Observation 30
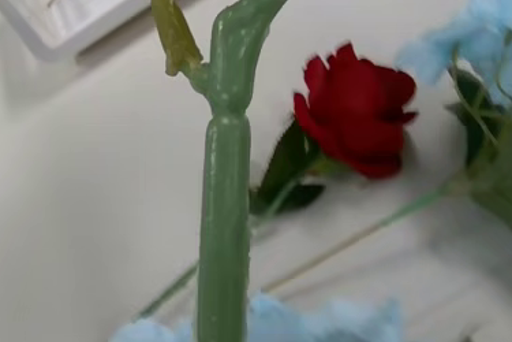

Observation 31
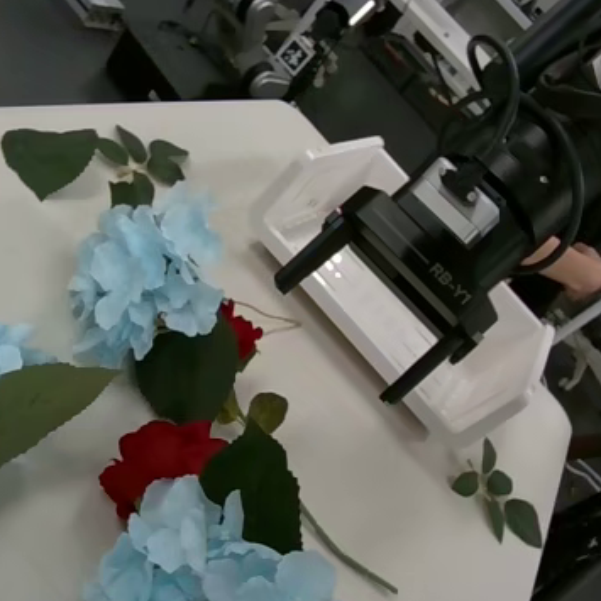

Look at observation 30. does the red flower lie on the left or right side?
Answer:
Right.
